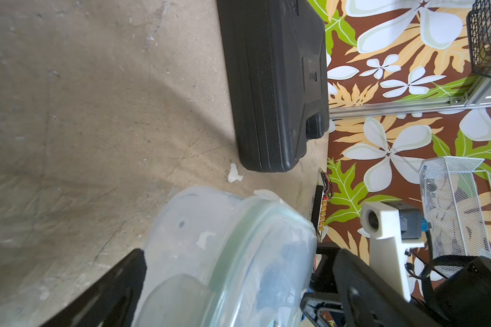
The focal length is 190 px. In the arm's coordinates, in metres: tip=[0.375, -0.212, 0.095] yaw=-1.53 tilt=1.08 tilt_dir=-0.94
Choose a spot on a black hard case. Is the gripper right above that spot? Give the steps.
Black hard case: at (272, 29)
Where the gripper would land: (147, 229)
Offset right in the image ≈ 0.075 m
Offset up in the image ≈ 0.157 m
Image right, in the arm's axes = (cos(yaw), sin(yaw)) = (cos(-1.53), sin(-1.53)) = (0.041, -0.999)
Image up, in the arm's axes = (-sin(yaw), cos(yaw)) = (0.999, 0.041)
Move = offset right × image right + offset up × image up = 0.075 × (0.041, -0.999) + 0.157 × (0.999, 0.041) = (0.160, -0.068) m
Goal = tip + move = (0.375, -0.212) + (0.160, -0.068) = (0.535, -0.280) m
Length of the move = √(0.160² + (-0.068)²) = 0.174 m
Lined up (within 0.02 m)? 0.174 ≥ 0.02, so no
